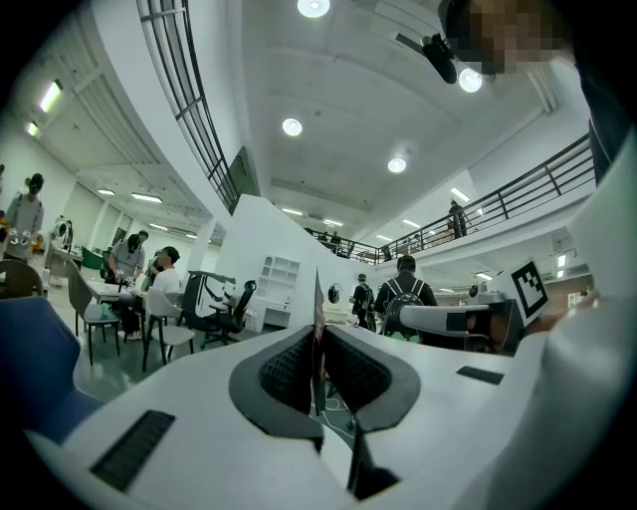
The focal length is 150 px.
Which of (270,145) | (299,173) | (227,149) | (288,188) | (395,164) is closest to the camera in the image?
(227,149)

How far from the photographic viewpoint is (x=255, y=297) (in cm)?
361.8

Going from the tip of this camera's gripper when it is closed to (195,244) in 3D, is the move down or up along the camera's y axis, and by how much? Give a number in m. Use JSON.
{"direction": "up", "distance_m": 0.247}

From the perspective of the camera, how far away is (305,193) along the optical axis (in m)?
7.736

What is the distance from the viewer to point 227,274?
3.860 m

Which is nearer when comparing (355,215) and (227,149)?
(227,149)

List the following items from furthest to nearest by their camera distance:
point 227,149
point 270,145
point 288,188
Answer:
point 288,188 > point 270,145 > point 227,149

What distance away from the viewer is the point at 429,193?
15.188 feet

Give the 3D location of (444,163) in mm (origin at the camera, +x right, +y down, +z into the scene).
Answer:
(4145, -2948, 3706)

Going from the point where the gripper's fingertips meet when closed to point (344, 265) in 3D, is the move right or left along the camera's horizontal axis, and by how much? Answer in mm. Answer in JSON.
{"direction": "right", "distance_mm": 861}

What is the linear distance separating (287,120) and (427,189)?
517.4cm

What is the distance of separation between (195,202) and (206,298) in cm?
202.2

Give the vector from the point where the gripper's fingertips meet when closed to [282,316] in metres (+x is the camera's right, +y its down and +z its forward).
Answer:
(-1.051, 1.738, 3.876)

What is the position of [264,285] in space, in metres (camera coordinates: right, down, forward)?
(-1.510, 0.900, 3.948)

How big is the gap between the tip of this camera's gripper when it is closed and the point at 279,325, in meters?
4.457

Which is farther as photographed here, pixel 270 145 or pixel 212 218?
pixel 270 145

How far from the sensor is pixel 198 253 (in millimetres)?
2992

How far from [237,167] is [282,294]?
585.3 centimetres

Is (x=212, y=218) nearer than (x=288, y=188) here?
Yes

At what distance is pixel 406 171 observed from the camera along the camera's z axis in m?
4.990

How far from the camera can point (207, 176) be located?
2787mm

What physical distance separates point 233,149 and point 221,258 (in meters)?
3.217

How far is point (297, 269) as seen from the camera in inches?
168.46

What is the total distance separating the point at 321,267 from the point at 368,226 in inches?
210.01

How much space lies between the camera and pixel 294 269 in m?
4.262

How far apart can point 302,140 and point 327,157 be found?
47.11 inches

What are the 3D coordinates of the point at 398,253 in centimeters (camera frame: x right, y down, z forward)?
(345.7, 3.7, 612.6)
